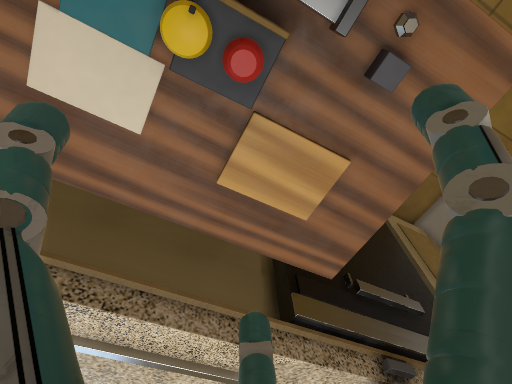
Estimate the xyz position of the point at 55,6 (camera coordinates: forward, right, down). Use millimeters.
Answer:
(330, -217, -201)

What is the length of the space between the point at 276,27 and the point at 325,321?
59.8 centimetres

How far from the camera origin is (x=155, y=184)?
455 millimetres

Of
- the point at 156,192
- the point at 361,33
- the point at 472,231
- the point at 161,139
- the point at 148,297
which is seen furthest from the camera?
the point at 148,297

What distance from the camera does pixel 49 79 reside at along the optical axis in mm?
367

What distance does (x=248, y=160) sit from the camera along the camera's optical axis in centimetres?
43.0

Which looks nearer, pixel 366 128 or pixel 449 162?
pixel 449 162

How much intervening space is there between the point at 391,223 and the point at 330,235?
1.02 meters

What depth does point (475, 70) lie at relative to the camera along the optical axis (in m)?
0.39

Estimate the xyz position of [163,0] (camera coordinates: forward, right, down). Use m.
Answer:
(0.329, -0.100, -0.207)

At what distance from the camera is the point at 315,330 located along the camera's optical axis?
2.241ft

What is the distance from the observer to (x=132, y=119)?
1.305 ft

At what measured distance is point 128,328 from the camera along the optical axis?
1.695ft

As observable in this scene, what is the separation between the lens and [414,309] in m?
0.83

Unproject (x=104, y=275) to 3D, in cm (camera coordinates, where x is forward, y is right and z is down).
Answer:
(52.5, -26.1, 14.4)

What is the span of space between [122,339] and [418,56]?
62.7 cm

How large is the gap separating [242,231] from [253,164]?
0.13 metres

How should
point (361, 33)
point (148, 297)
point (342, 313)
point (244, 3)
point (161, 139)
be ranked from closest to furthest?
1. point (244, 3)
2. point (361, 33)
3. point (161, 139)
4. point (148, 297)
5. point (342, 313)

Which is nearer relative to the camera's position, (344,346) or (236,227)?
(236,227)

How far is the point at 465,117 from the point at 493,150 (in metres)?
0.02

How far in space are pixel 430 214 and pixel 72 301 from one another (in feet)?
5.26

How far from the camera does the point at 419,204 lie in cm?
156.6

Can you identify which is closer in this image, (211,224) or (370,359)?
(211,224)
